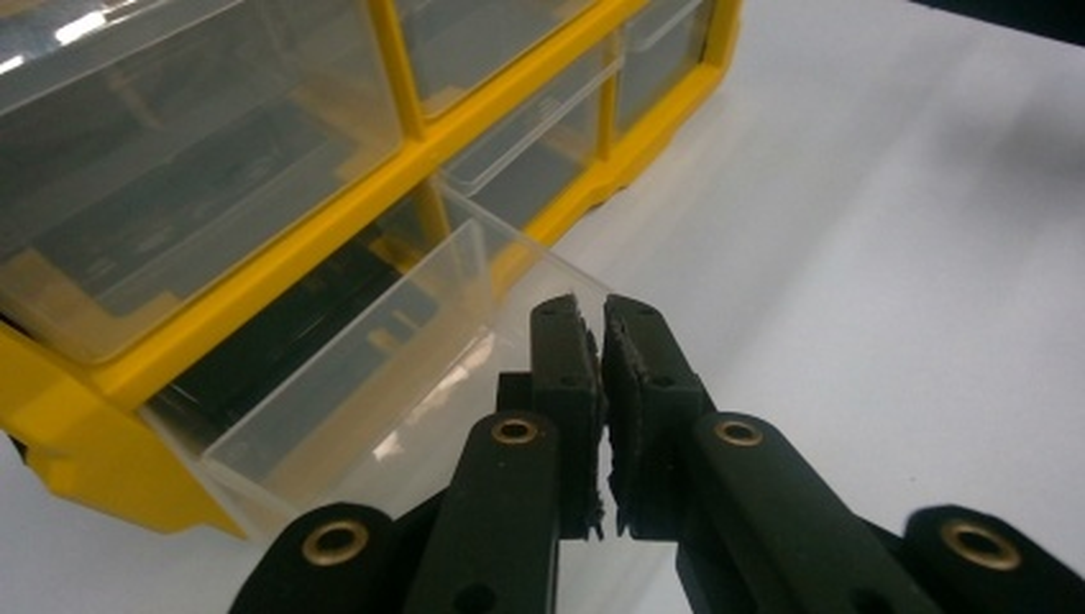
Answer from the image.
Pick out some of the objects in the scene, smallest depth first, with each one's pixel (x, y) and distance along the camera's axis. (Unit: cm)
- clear plastic drawer: [149, 149], 12.9 cm
- yellow drawer organizer: [175, 170], 13.6 cm
- clear plastic drawer: [367, 382], 20.4 cm
- clear plastic drawer: [536, 152], 26.5 cm
- clear plastic drawer: [666, 39], 31.4 cm

